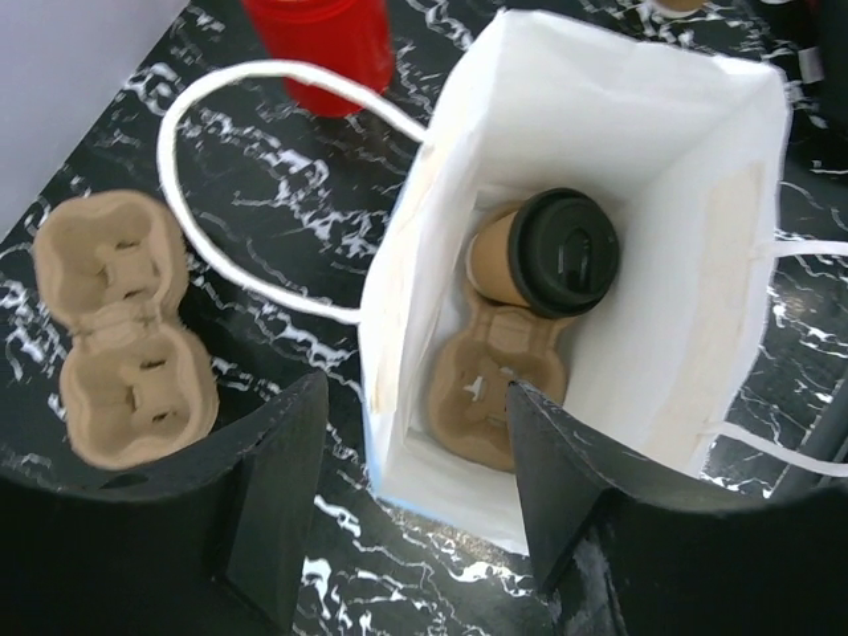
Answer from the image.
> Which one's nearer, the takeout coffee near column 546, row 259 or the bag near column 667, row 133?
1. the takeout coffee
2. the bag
2
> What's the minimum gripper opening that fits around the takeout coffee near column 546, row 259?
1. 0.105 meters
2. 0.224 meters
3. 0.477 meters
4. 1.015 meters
1
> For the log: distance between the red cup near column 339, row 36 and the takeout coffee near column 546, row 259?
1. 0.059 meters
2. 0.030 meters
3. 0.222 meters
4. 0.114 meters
3
